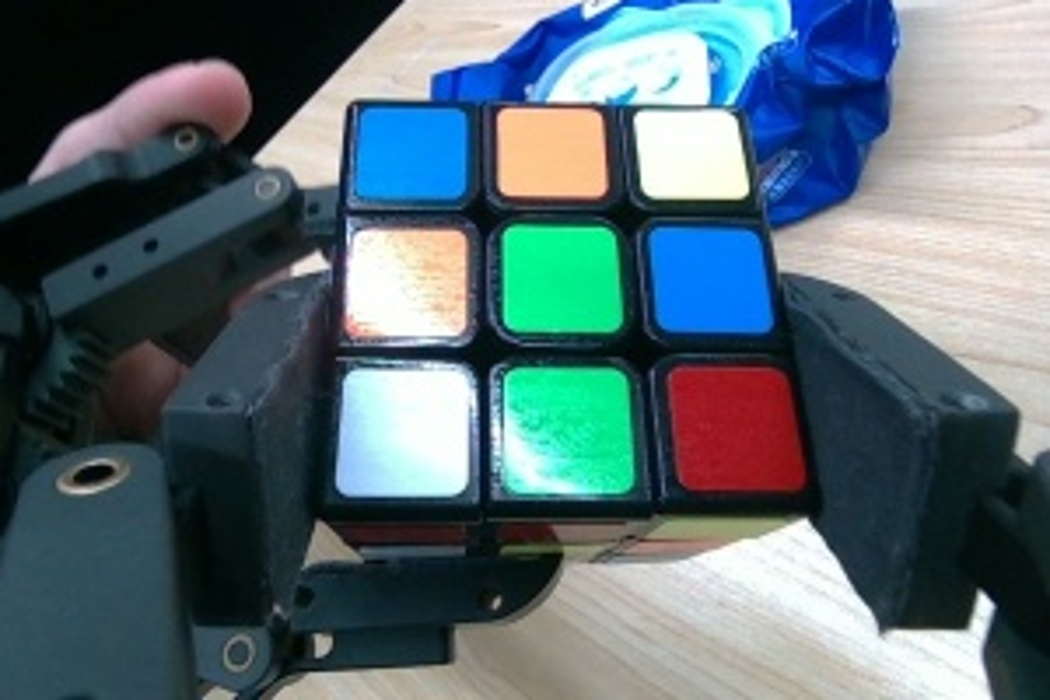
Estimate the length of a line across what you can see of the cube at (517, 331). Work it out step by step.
Real size ≈ 5.5 cm
Edge pixels: (334, 327), (785, 337)
Size in pixels = √((785 − 334)² + (337 − 327)²) = 451 px
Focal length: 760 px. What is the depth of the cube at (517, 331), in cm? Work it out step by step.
Depth = focal length × real size / size in pixels = 760 × 5.5 / 451 = 9.3 cm
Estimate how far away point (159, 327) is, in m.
0.146
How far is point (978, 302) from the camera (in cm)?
21.4
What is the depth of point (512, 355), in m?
0.091
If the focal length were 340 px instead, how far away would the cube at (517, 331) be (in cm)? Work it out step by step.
Depth = focal length × real size / size in pixels = 340 × 5.5 / 451 = 4.1 cm
